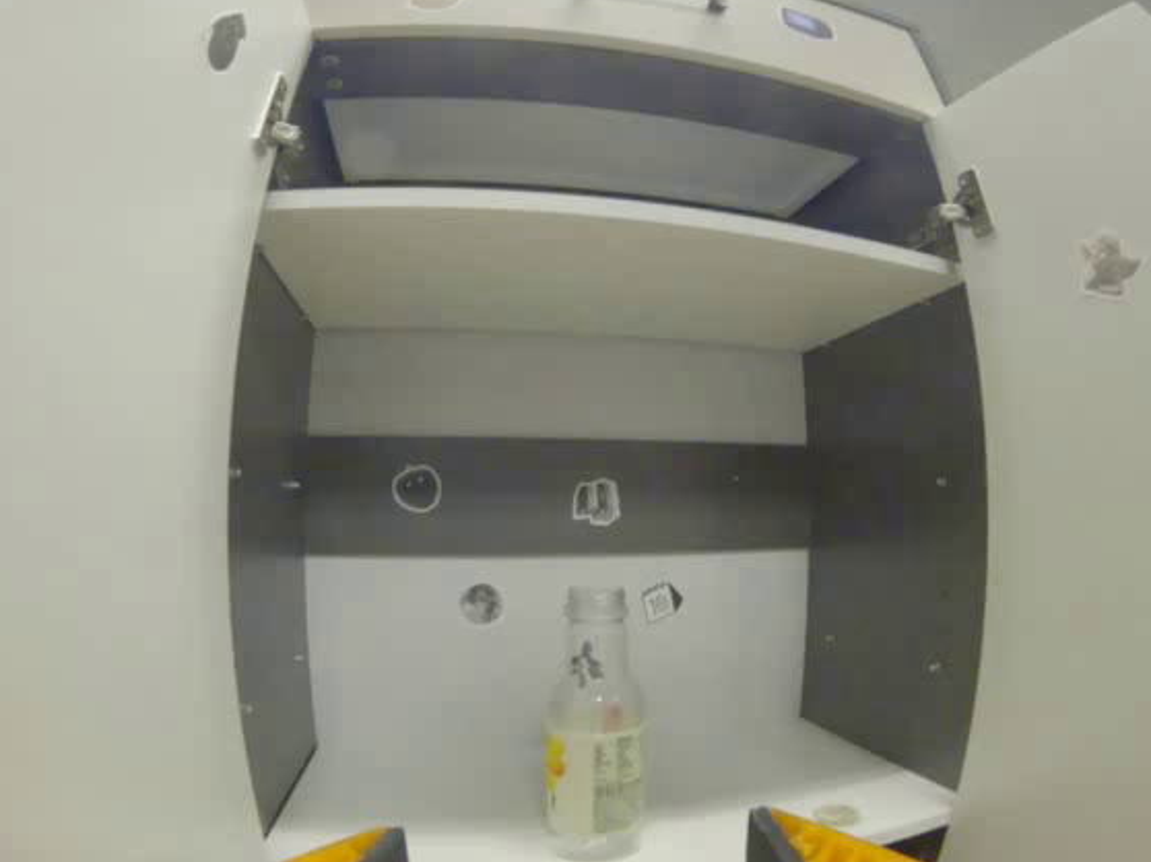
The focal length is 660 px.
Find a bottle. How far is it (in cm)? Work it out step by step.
Position in the image: (595, 724)
Edges: (543, 724), (642, 722)
Size in the image = √((642 - 543)² + (724 - 722)²) = 99 px
True size ≈ 6.1 cm
Depth = focal length · true size / size in the image = 660 · 6.1 / 99 = 40.7 cm
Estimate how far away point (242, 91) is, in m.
0.250
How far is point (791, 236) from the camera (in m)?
0.390
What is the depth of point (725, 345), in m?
0.645
